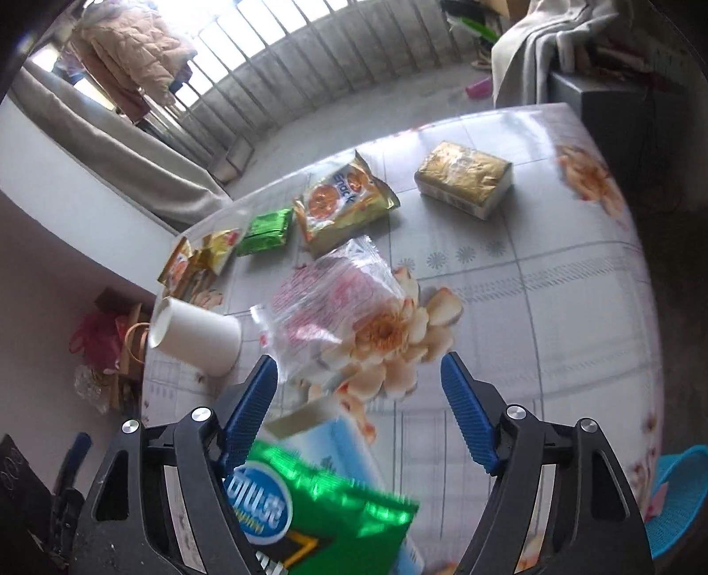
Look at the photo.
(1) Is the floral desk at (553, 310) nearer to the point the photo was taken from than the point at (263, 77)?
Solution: yes
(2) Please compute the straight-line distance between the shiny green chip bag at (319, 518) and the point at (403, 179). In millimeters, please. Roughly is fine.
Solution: 264
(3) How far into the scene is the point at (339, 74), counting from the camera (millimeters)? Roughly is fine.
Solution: 1342
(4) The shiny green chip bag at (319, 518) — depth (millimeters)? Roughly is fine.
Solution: 99
